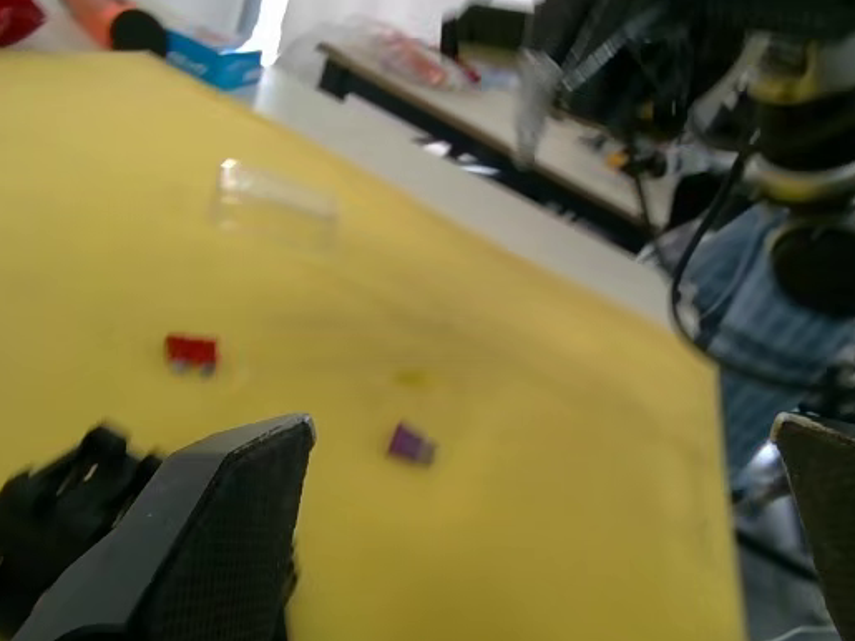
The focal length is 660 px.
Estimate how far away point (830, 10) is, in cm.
17.0
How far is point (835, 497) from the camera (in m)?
0.09
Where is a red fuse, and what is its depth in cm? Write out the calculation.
Location: (190, 349)
Edge pixels: (165, 350), (217, 357)
Span in the image = √((217 − 165)² + (357 − 350)²) = 52 px
Physical span ≈ 1.9 cm
Distance from the camera = focal length × physical span ÷ span in the image = 660 × 1.9 ÷ 52 = 24.1 cm
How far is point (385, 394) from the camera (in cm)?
28.6
